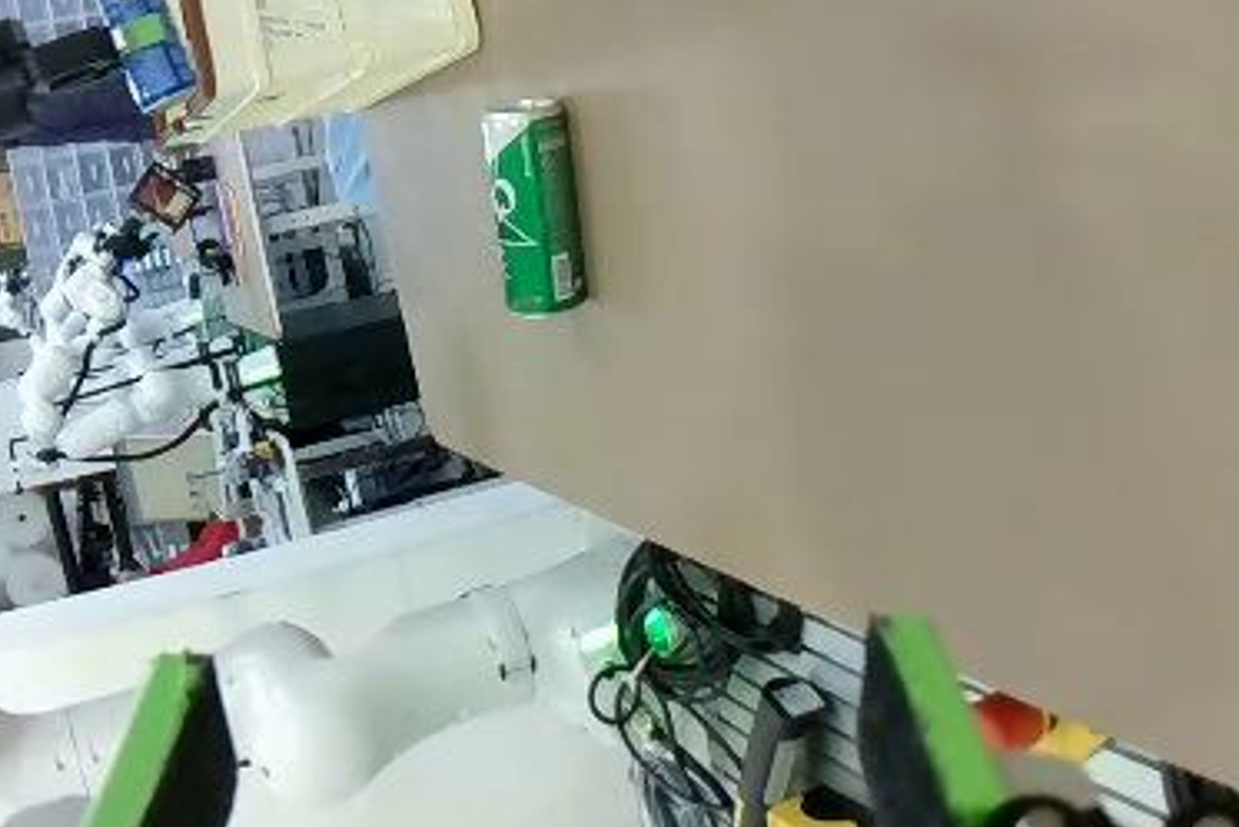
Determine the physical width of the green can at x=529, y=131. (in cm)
Roughly 4.9 cm.
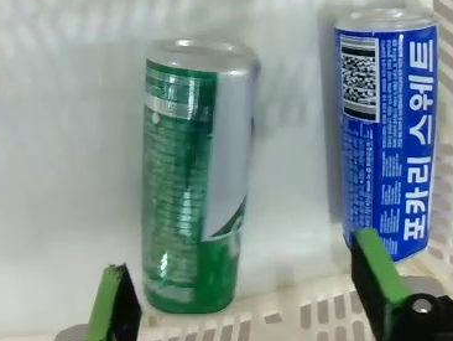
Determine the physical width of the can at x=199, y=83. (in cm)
Roughly 5.2 cm.
